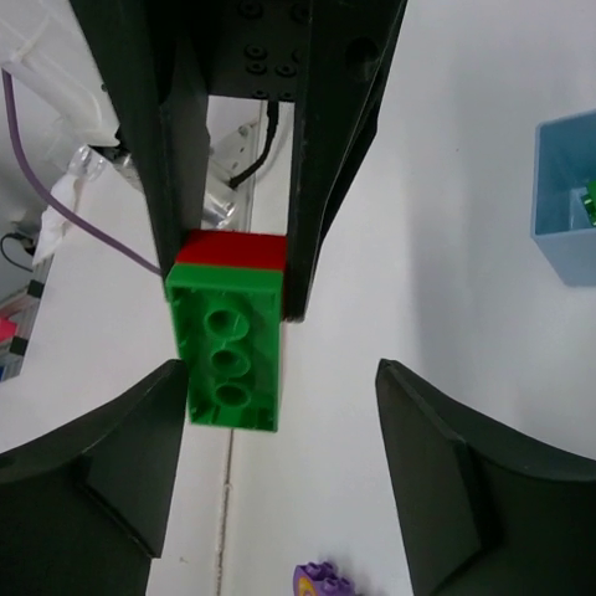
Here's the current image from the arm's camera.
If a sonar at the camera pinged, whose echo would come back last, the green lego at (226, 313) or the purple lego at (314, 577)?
the purple lego

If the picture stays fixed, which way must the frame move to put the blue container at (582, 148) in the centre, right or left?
right

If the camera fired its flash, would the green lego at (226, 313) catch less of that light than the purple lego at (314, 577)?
no

